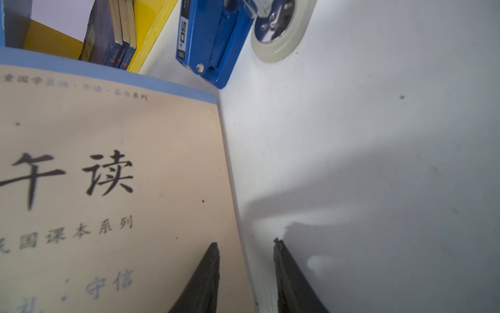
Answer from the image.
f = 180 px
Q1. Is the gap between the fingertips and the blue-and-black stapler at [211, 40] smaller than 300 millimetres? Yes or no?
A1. yes

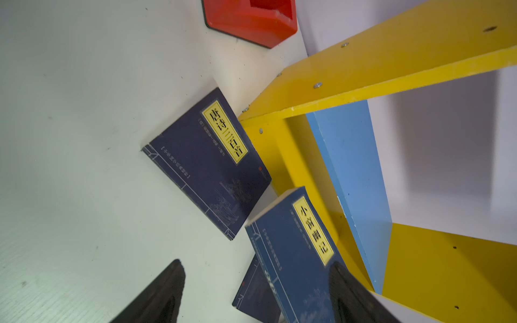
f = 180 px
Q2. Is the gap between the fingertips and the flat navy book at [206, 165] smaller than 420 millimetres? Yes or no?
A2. yes

